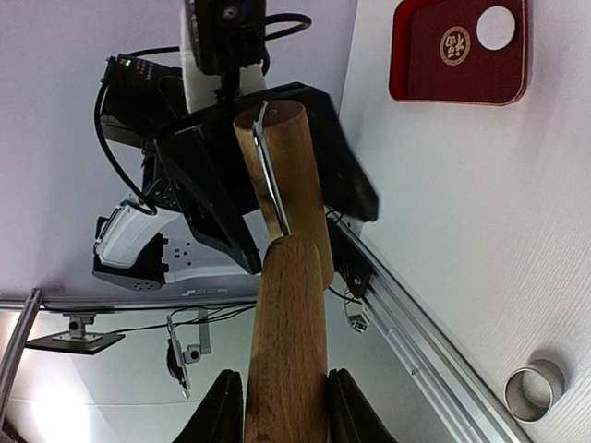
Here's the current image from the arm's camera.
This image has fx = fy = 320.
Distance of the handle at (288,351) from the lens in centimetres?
8.8 cm
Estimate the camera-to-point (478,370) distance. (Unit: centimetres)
31.5 cm
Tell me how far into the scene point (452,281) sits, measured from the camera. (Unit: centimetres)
37.2 cm
